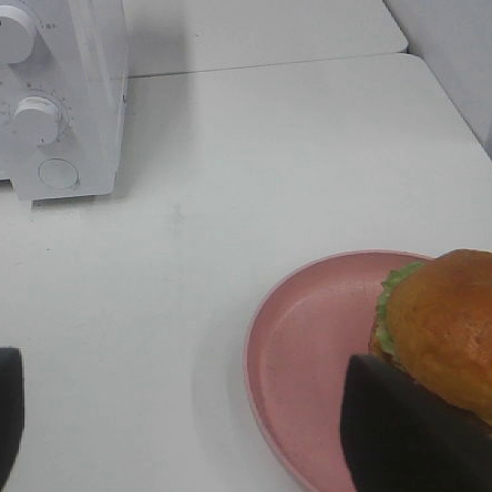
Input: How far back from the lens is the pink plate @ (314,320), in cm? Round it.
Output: 41
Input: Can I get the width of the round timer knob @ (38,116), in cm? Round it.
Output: 4
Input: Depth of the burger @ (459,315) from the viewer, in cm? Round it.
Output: 29
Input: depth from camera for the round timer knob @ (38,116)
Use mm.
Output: 438
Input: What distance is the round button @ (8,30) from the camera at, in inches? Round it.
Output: 15
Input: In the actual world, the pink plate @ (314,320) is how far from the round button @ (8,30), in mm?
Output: 301
